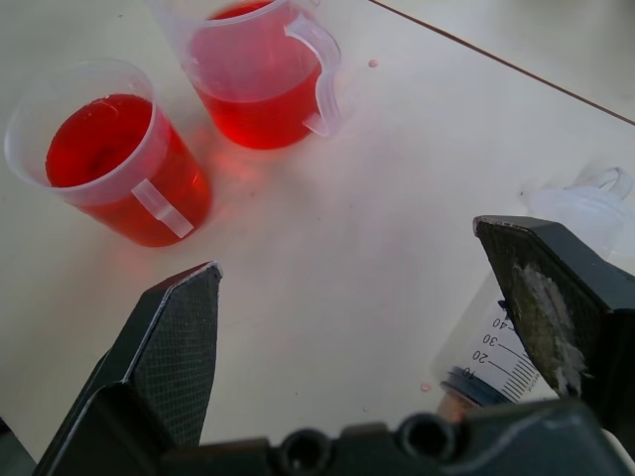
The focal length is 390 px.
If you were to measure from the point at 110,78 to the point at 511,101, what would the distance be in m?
0.25

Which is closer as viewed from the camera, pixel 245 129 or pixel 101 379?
pixel 101 379

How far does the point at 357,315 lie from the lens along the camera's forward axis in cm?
21.9

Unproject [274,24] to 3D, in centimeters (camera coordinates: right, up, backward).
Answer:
(-1.9, 10.7, -19.5)

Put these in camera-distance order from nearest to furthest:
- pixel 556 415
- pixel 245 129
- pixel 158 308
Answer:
pixel 556 415
pixel 158 308
pixel 245 129

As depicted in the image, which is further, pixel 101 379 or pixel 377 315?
pixel 377 315

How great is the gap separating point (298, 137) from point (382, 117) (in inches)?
2.31

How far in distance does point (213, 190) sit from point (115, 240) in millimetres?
70

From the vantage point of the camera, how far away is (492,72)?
0.884ft

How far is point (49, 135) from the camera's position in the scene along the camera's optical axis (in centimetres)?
20.9

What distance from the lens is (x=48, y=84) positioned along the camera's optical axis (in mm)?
205

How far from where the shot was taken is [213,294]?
0.10 metres

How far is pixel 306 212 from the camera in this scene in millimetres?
247

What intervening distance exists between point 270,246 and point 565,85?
22.8 centimetres

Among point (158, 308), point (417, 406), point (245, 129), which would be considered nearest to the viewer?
point (158, 308)

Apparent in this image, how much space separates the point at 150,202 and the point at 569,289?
0.20 m

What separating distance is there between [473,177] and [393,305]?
94mm

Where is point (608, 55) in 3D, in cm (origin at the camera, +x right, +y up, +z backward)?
(21.0, 12.9, -27.4)

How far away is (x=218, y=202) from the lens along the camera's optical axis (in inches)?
10.11

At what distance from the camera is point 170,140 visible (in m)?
0.21

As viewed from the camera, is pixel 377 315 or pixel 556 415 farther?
pixel 377 315

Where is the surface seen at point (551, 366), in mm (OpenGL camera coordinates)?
(44, -24, -72)

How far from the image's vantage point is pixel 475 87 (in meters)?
0.26
